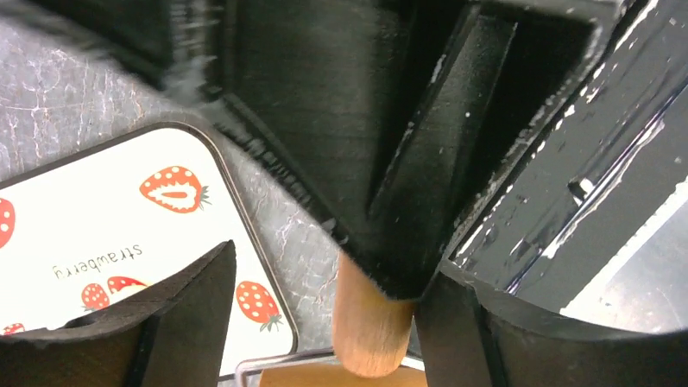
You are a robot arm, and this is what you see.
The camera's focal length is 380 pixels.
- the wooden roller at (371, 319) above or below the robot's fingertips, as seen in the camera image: below
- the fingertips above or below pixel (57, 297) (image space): above
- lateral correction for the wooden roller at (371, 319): right
